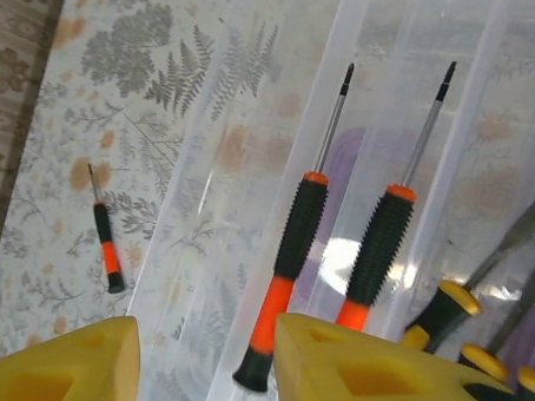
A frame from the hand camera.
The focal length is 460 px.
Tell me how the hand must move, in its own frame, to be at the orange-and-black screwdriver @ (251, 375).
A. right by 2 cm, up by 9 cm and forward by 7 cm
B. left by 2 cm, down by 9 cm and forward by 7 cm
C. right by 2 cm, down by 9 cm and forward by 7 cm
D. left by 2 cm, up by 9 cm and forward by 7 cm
C. right by 2 cm, down by 9 cm and forward by 7 cm
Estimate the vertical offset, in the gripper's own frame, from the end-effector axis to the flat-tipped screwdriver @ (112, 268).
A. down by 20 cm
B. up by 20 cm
A. down by 20 cm
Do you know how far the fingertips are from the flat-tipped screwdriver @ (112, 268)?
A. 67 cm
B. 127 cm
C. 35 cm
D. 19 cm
C. 35 cm
